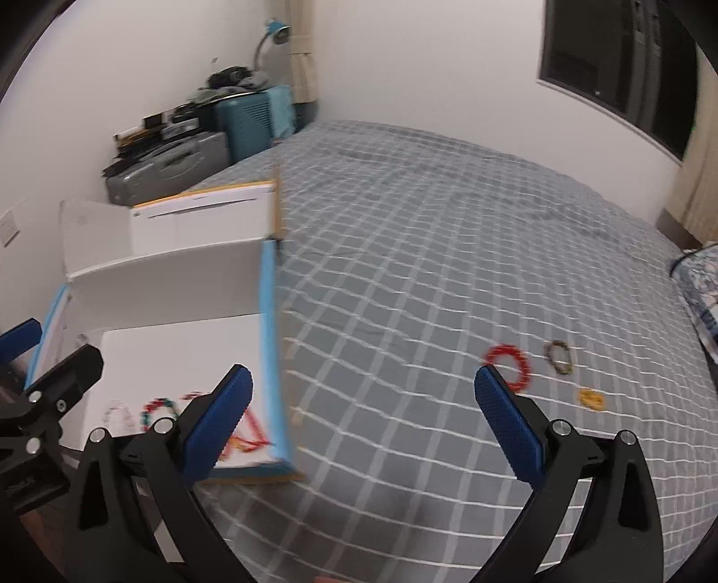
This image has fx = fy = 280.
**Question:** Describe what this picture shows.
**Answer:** A gripper with blue pads is held over a bed with a grey checked cover, where a few small ring-shaped items lie near an open white box holding more colourful pieces.

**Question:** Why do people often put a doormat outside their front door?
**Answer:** It lets people wipe dirt and water off their shoes before going inside.

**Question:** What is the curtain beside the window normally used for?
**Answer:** It is used to block light and give privacy.

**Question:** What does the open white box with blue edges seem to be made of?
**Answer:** Cardboard

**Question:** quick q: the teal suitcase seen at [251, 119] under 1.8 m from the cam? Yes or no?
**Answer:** yes

